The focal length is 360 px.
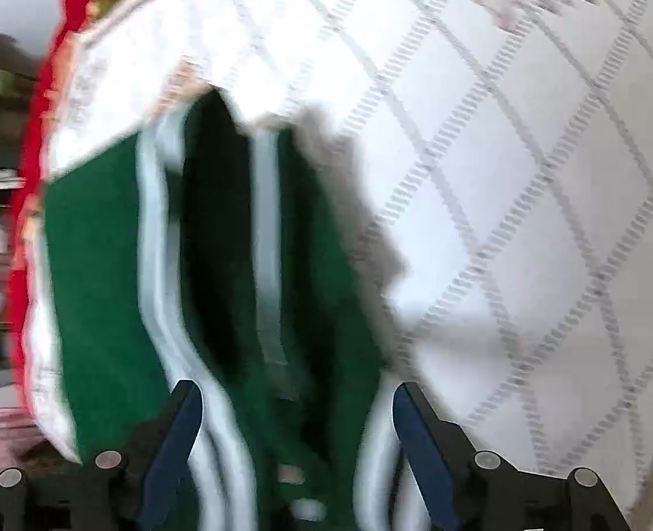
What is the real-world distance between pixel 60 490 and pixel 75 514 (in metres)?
0.011

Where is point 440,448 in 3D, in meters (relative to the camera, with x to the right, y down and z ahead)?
(0.029, 0.044, 0.077)

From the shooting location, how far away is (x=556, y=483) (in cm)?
6.2

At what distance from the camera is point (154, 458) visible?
67 mm

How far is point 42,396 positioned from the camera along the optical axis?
0.470 metres

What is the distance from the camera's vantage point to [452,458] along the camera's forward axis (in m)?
0.072

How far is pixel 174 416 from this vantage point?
8.6 cm

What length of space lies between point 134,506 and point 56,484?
2.1cm

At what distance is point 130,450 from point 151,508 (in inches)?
0.66

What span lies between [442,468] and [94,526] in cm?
7.6

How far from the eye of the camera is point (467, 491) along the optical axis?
0.064 metres

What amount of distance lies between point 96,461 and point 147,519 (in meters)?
0.019

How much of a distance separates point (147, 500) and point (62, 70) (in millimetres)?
808

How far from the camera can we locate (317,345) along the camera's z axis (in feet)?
0.599

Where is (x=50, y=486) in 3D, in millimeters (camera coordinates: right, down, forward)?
(-61, 49, 50)

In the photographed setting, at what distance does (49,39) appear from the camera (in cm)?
107.7

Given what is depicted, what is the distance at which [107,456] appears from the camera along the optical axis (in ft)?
0.208

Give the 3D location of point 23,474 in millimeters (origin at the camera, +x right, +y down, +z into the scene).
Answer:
(-70, 47, 49)
